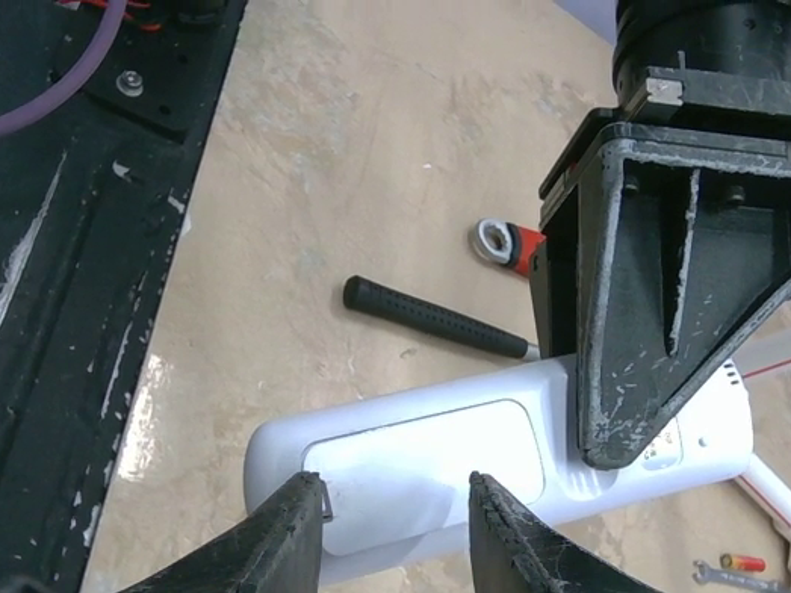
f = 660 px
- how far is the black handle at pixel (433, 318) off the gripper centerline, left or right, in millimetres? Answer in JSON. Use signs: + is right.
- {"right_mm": 18}
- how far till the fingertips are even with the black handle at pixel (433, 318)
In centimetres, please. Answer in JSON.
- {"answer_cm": 20.8}
